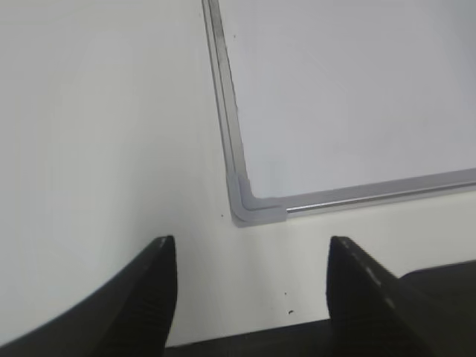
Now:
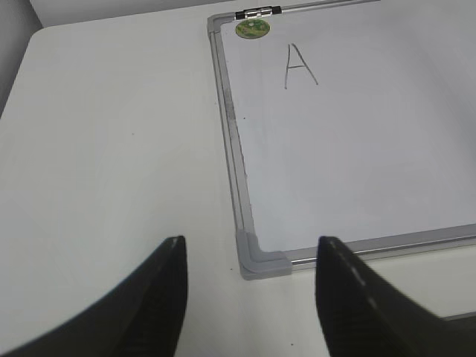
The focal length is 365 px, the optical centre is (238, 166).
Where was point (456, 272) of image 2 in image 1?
[455, 219]
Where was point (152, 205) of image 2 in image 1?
[130, 143]
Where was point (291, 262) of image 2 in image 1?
[286, 210]
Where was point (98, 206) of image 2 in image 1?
[68, 142]
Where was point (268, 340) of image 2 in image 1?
[261, 289]
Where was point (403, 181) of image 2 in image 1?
[410, 119]
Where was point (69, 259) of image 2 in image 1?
[41, 203]
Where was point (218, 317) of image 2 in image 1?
[209, 266]
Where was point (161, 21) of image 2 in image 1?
out of view
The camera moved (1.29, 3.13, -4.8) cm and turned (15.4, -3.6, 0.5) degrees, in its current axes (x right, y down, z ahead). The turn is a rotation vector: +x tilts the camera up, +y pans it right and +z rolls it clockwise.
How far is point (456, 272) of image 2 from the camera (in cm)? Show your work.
Match in image 1: (455, 219)
Lens distortion: small
Corrected for the turn = (455, 219) rotated by (-15.4, 3.6, -0.5) degrees = (508, 328)
Disparity in y = 328 - 272 = 56 px
Pixels from centre = 328 - 166 = 162 px
Depth = (focal length * move down - pixels from centre * move ahead) / disparity = (365 * 3.13 - 162 * (-4.8)) / 56 = (1142.45 - (-777.6)) / 56 = 1920.05 / 56 = 34.3 cm
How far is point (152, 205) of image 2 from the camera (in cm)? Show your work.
Match in image 1: (130, 143)
Lens distortion: small
Corrected for the turn = (130, 143) rotated by (-15.4, 3.6, -0.5) degrees = (153, 243)
Disparity in y = 243 - 205 = 38 px
Pixels from centre = 243 - 166 = 77 px
Depth = (focal length * move down - pixels from centre * move ahead) / disparity = (365 * 3.13 - 77 * (-4.8)) / 38 = (1142.45 - (-369.6)) / 38 = 1512.05 / 38 = 39.8 cm
